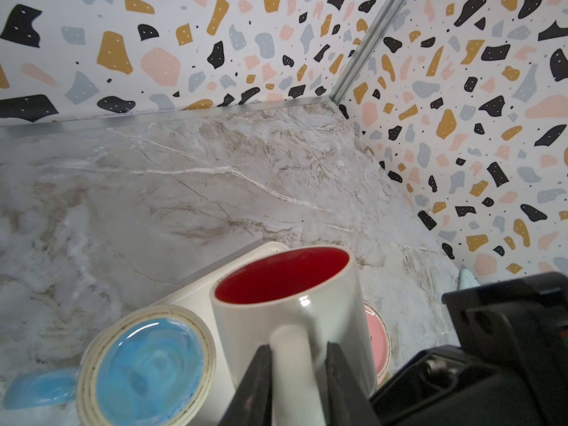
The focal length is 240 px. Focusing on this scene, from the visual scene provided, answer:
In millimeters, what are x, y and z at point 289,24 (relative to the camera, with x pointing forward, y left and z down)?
(465, -13, -334)

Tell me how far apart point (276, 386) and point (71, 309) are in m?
0.28

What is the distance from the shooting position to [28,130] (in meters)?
0.33

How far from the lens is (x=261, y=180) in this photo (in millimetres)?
445

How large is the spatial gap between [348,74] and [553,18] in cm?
41.2

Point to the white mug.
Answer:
(289, 305)

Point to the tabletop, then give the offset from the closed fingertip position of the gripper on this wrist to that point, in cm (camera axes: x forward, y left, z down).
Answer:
(186, 185), offset (28.7, 15.5, -9.3)

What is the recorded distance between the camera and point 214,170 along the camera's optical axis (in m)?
0.41

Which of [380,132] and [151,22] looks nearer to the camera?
[151,22]

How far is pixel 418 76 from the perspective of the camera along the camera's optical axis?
1.908 feet

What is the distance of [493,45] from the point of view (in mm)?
476

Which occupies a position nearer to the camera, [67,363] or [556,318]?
[556,318]

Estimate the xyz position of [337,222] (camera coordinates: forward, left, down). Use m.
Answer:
(0.474, -0.109, 0.019)

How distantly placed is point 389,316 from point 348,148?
15.30 inches

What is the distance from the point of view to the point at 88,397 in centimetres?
15.1

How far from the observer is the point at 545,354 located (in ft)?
0.21

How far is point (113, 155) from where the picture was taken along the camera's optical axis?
1.167 feet

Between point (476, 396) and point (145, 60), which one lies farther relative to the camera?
point (145, 60)

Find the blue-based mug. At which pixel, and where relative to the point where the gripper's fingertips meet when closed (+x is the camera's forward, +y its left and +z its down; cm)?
[148,365], offset (8.0, 10.2, 4.7)

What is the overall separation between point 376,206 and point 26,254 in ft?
1.86
